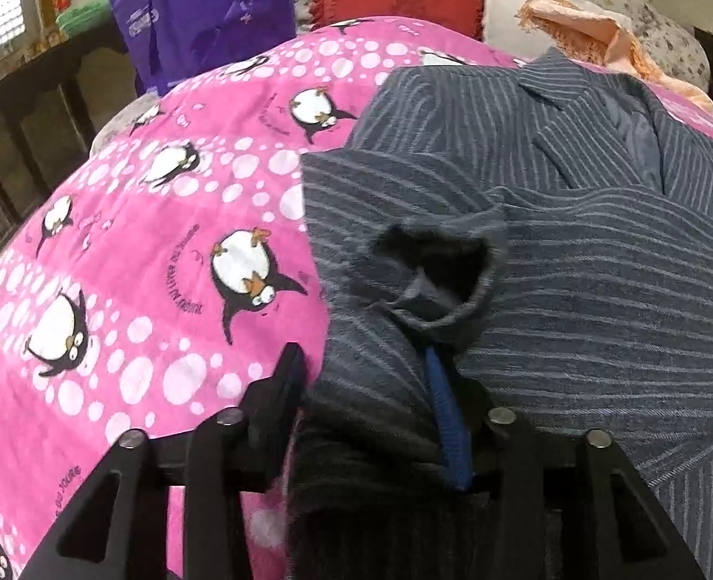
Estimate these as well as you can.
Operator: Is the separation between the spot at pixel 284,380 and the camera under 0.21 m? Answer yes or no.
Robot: yes
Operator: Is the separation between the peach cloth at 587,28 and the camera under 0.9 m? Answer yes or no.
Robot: yes
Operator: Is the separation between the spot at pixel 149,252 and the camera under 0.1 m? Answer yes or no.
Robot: no
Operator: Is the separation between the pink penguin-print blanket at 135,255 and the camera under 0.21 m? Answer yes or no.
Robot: yes
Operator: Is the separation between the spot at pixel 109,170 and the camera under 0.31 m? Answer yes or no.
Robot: yes
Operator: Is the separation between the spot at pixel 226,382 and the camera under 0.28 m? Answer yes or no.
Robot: yes
